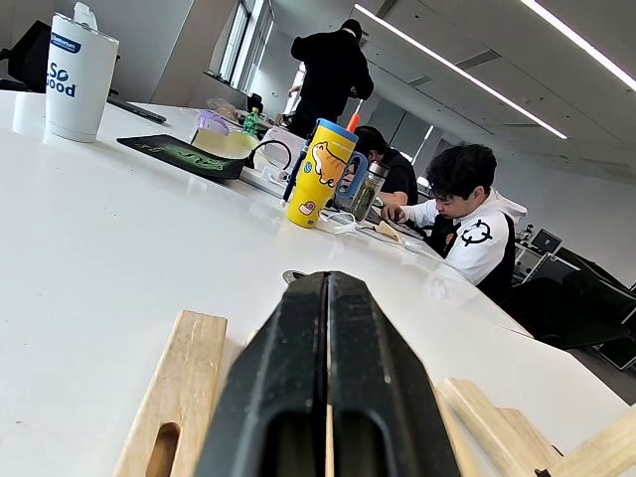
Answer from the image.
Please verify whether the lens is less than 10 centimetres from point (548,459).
No

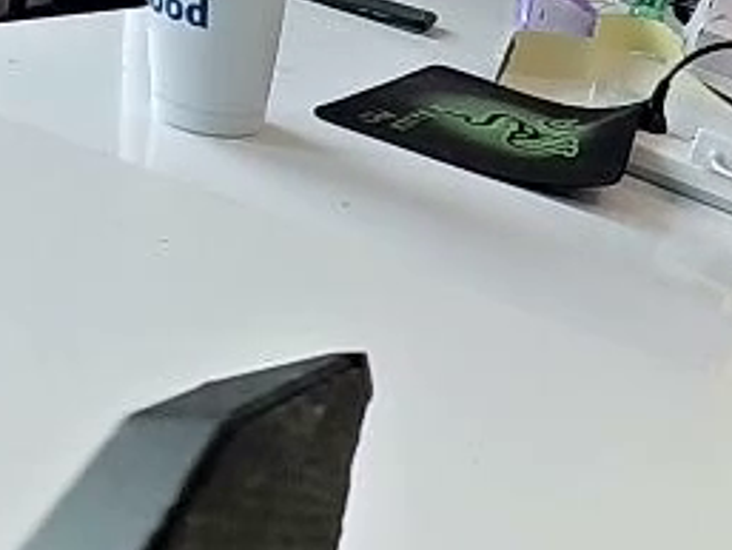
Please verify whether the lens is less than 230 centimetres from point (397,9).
Yes

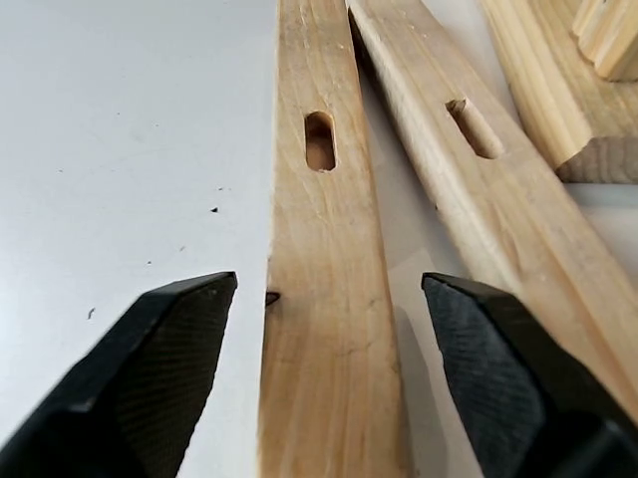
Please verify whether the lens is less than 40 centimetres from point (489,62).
Yes

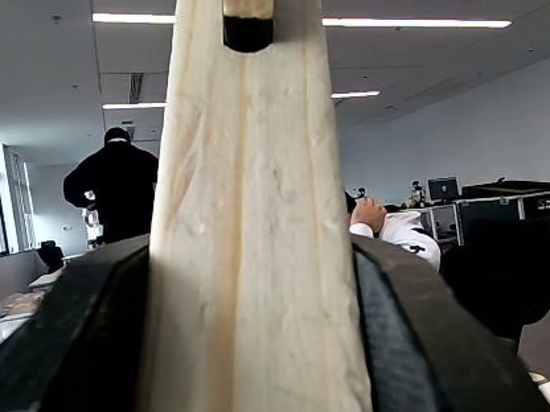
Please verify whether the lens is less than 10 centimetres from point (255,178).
Yes

